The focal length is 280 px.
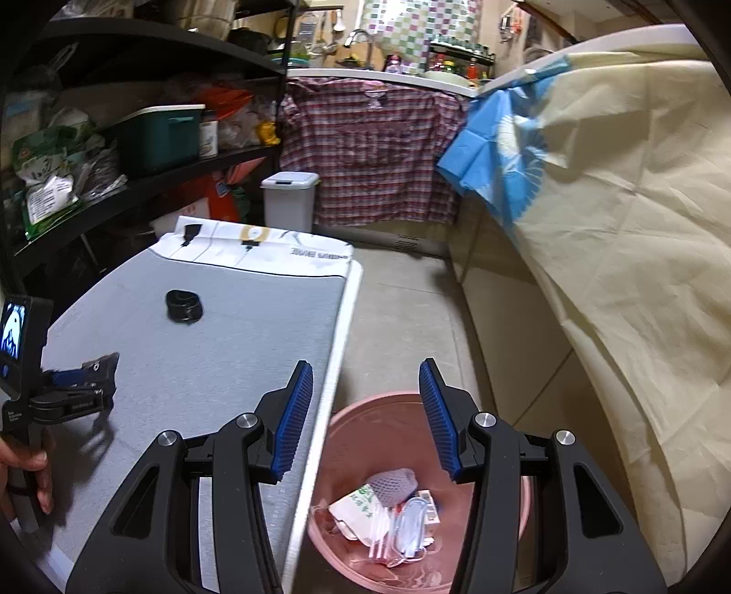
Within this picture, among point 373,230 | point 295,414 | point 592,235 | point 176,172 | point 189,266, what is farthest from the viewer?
point 373,230

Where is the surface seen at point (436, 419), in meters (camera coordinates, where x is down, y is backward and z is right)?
(0.041, -0.089, 0.025)

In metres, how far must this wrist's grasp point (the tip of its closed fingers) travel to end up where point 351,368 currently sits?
0.627

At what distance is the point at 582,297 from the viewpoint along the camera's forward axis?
0.254 meters

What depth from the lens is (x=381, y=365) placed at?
75.2 cm

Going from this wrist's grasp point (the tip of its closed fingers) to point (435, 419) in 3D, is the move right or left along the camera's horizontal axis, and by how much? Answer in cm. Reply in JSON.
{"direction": "right", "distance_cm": 2.3}

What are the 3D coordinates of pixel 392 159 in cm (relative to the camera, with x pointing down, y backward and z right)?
(-59.1, -107.6, 11.5)

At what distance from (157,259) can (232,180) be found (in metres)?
0.549

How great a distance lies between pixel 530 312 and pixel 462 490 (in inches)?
13.57

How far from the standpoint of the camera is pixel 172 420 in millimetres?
213

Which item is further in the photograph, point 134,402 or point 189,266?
point 189,266

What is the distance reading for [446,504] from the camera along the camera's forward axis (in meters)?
0.358

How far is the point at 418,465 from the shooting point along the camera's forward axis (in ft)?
1.284

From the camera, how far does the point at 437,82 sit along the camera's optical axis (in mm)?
876

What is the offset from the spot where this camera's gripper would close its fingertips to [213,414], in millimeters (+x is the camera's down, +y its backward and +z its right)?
(77, -102, -151)

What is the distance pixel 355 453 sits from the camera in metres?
0.357

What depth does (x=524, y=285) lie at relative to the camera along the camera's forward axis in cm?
51.3

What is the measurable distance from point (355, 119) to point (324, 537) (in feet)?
4.224

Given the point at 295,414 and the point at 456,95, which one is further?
the point at 456,95

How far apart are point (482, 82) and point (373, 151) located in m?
0.546

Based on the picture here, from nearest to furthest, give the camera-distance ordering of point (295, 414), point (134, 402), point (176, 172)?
point (295, 414) → point (134, 402) → point (176, 172)

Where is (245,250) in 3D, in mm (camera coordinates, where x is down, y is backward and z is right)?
(-96, -507, -234)

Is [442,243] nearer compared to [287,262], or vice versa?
[287,262]

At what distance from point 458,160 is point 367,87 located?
1.782ft

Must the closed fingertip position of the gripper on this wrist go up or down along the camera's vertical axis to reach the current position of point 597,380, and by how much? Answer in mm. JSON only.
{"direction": "down", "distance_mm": 44}

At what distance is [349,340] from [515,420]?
51.7cm

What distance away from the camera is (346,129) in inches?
40.21
